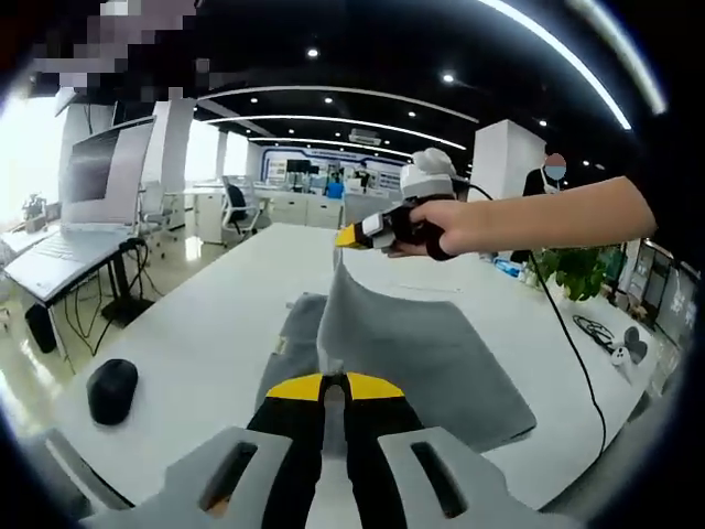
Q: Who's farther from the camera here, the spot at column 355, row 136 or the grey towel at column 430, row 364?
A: My answer is the spot at column 355, row 136.
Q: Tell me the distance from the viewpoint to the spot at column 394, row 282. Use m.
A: Around 0.609 metres.
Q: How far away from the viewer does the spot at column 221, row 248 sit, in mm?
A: About 2940 millimetres.
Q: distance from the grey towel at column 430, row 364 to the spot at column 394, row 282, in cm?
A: Roughly 31.4 centimetres in a straight line.
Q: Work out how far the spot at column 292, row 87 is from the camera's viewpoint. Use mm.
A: About 3166 millimetres.
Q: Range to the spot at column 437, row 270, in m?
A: Around 0.764 metres.
